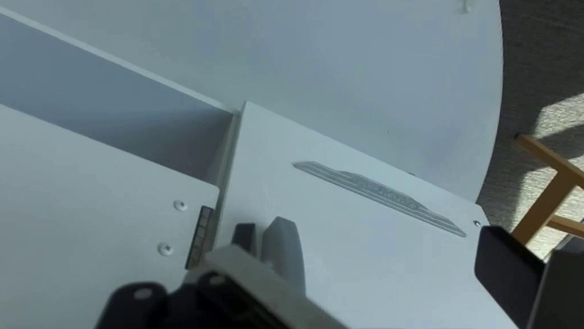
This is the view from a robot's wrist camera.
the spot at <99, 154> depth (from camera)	8.7 in.
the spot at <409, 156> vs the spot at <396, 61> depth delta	2.3 in.
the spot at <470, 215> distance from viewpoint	13.9 in.
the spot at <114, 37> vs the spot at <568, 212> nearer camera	The spot at <114, 37>.
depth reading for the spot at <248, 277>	4.2 in.
